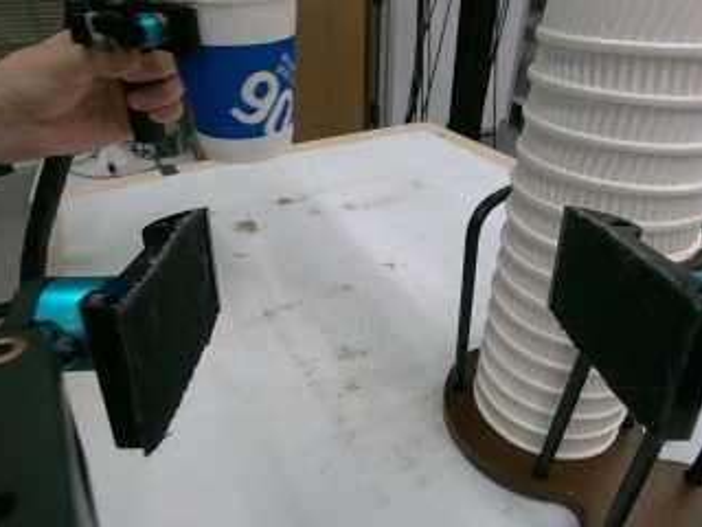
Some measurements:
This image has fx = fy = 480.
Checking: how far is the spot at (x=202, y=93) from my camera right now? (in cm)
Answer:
25.9 cm
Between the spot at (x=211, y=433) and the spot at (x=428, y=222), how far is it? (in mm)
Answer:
299 mm
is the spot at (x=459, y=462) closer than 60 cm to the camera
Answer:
yes
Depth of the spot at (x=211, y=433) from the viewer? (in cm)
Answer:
26.9 cm
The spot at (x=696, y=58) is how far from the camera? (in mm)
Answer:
142 mm
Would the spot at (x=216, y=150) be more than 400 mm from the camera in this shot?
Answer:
no
